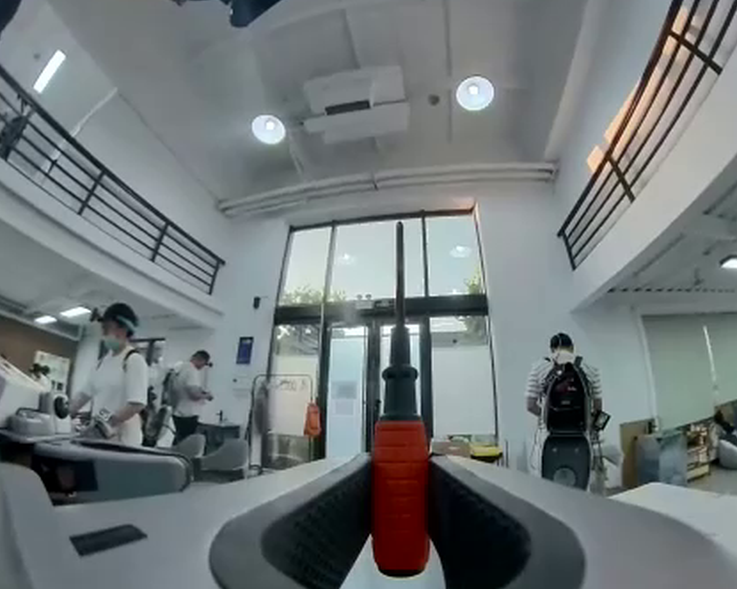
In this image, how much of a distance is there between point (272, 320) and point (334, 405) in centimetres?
166.9

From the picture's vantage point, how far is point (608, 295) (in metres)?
2.94

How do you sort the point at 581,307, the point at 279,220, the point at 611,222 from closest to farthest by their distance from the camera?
the point at 611,222
the point at 581,307
the point at 279,220

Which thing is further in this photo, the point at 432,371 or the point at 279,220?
the point at 279,220

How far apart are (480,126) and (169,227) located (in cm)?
540.3

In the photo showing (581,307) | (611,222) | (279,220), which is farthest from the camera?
(279,220)

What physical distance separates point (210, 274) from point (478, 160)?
16.838ft

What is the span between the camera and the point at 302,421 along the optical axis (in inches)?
140.62

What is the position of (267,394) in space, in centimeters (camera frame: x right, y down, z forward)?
(-157.7, 150.5, 385.5)

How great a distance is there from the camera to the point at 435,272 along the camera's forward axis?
407.6cm

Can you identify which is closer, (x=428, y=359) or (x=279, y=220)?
(x=428, y=359)

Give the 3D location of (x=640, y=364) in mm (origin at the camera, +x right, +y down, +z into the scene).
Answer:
(3695, 889, 2495)

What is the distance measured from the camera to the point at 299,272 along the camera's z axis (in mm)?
4742

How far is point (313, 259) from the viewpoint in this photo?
476.5 cm

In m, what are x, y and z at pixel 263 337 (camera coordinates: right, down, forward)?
(-1.655, 0.662, 4.091)

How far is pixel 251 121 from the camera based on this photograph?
156.25 inches

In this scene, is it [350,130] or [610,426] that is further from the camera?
[350,130]

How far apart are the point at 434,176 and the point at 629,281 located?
330.7 centimetres

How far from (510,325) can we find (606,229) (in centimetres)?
172.3

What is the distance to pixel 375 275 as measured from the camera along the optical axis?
431.1 cm

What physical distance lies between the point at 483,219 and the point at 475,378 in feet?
8.12

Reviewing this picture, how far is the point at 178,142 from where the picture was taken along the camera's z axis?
399.7 centimetres

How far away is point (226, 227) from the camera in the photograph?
16.435 ft
